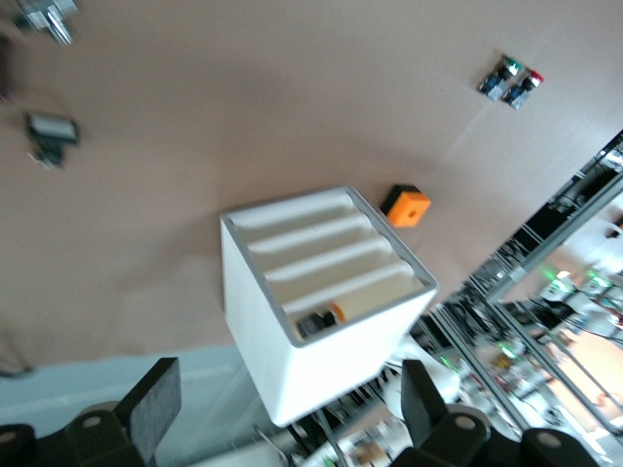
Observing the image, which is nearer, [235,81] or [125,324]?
[235,81]

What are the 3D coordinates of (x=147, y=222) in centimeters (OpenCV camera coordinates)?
(-27.7, -2.6, 62.4)

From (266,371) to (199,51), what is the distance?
52.4cm

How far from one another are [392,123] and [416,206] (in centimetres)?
22.1

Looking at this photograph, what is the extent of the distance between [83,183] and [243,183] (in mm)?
245

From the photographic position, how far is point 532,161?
3.740 feet

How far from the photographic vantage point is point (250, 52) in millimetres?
505

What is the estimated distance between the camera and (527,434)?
0.100 m

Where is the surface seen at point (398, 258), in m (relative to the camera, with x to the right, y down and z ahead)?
(0.155, 0.038, 0.696)

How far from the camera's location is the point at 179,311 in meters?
0.836

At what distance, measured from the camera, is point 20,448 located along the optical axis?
94 mm

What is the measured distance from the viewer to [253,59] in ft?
1.687

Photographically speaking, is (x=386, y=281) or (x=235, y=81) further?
(x=386, y=281)

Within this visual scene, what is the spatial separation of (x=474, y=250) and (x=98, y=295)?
125.6 centimetres

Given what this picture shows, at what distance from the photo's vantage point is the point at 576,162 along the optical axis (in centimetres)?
130.8

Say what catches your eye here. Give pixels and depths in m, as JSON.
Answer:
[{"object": "cabinet", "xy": [292, 361], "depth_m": 0.544}]

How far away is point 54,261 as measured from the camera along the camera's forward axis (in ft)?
1.940

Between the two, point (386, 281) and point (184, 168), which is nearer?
point (184, 168)
